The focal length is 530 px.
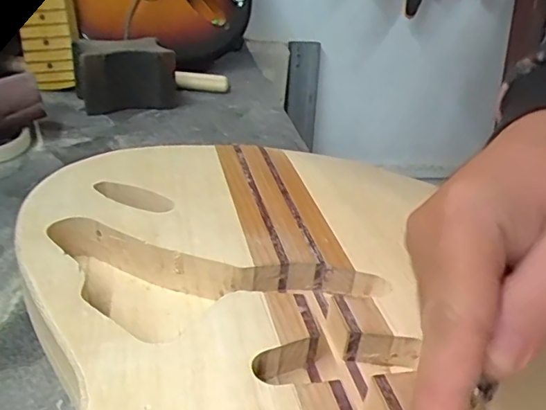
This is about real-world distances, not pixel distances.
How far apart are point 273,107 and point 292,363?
398 millimetres

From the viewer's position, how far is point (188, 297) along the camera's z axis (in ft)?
1.00

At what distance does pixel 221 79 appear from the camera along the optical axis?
630 mm

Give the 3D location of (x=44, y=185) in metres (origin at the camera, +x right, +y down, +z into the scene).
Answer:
(-0.148, -0.013, 0.342)

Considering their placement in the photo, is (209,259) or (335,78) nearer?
(209,259)

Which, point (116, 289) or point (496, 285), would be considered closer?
point (496, 285)

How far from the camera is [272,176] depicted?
15.60 inches

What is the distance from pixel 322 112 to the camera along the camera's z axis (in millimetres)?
920

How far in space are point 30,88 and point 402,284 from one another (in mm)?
360

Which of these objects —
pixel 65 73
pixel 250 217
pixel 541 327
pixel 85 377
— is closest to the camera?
pixel 541 327

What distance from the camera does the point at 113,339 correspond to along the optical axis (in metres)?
0.23

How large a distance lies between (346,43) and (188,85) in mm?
388

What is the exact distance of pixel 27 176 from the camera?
1.354 feet

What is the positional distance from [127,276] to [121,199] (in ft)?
0.19

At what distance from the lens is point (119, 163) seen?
0.38 meters

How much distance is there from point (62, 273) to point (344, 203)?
191mm

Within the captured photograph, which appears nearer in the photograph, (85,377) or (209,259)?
(85,377)

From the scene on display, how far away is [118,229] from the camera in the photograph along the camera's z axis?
30.8 centimetres

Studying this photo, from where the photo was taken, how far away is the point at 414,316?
263 millimetres

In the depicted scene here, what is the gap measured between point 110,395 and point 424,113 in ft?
2.94

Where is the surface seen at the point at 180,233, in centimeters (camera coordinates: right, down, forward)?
(-5.4, 1.7, 30.9)

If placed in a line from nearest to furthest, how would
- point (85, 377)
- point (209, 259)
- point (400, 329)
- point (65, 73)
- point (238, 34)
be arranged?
point (85, 377) < point (400, 329) < point (209, 259) < point (65, 73) < point (238, 34)

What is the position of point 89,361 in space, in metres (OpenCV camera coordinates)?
(-0.078, 0.066, 0.222)
